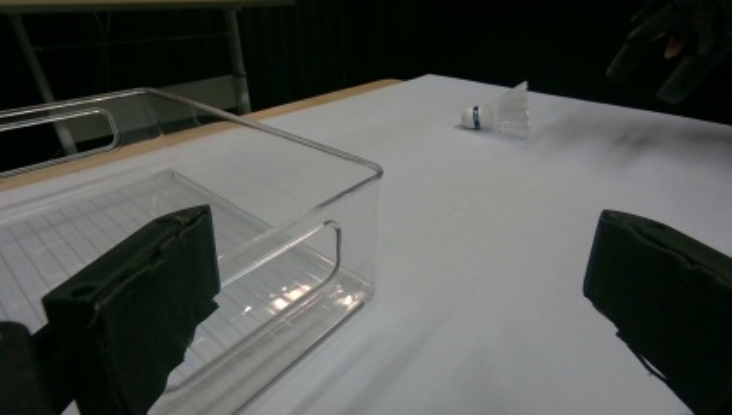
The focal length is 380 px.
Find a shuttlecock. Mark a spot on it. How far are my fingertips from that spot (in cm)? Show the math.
Where the fingertips would meet: pixel (398, 232), depth ≈ 11.4 cm
Shuttlecock: pixel (501, 116), depth ≈ 45.2 cm
Ahead = object depth − fingertip depth = 45.2 − 11.4 = 33.8 cm
Right of the fingertips ≈ 15.4 cm
Down from the fingertips ≈ -11.8 cm
Total distance = √(ahead² + right² + down²) = √(33.8² + 15.4² + (-11.8)²) = 39.0 cm
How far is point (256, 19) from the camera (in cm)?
149.8
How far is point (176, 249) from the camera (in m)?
0.071
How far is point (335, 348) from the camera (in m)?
0.184
